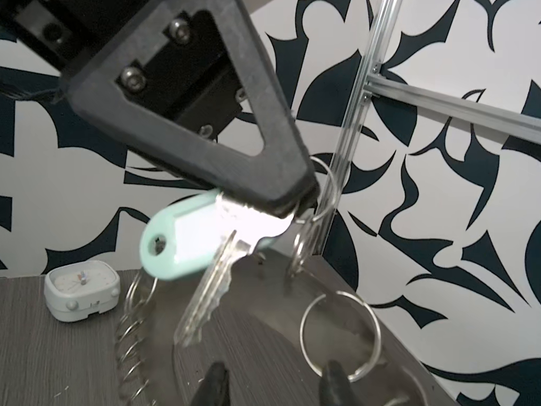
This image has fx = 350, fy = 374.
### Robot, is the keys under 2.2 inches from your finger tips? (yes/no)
Yes.

